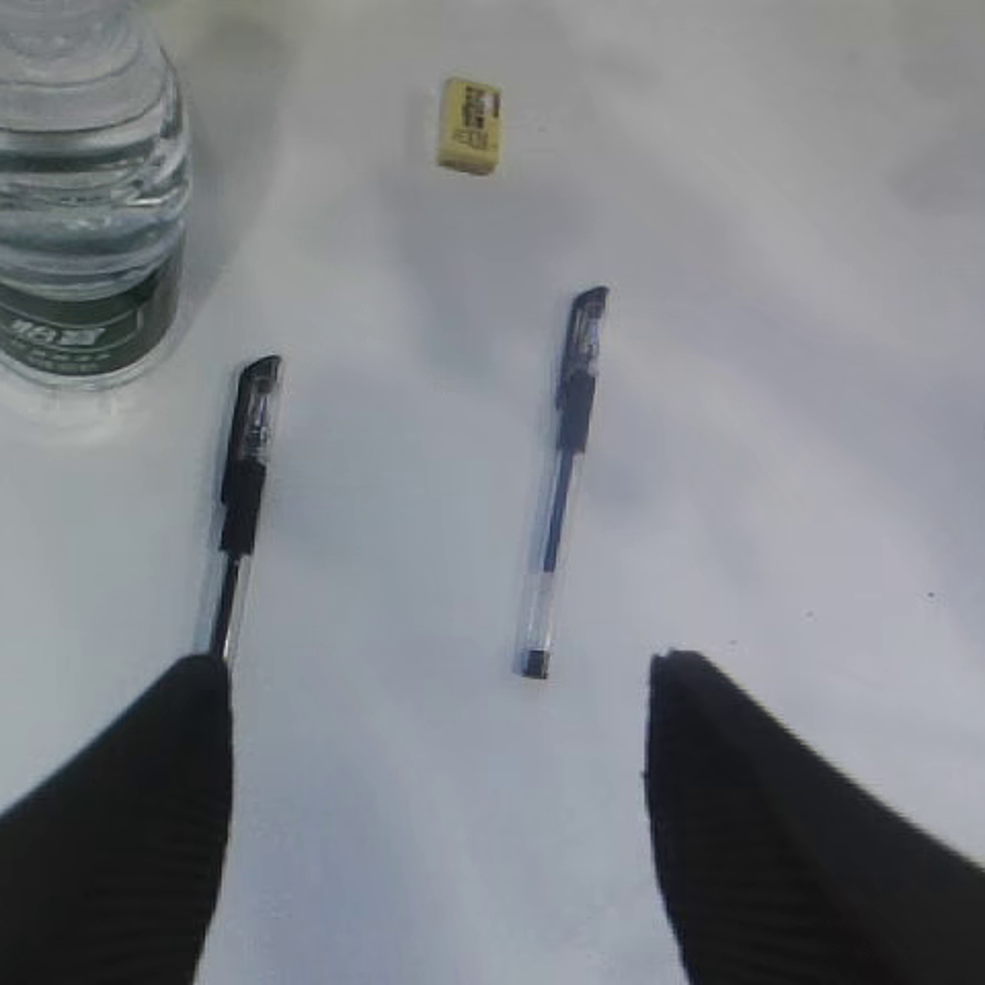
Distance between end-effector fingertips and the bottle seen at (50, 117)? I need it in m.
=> 0.147
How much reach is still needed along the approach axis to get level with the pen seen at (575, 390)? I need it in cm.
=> 25.4
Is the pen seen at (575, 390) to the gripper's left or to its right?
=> right
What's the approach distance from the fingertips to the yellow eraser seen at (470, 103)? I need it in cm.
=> 30.8
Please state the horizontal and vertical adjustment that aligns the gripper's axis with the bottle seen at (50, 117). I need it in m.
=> 0.076 left, 0.064 up
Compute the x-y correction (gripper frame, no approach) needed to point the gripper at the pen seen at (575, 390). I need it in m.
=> 0.052 right, 0.037 down
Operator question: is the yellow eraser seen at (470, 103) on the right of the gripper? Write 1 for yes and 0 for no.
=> 1
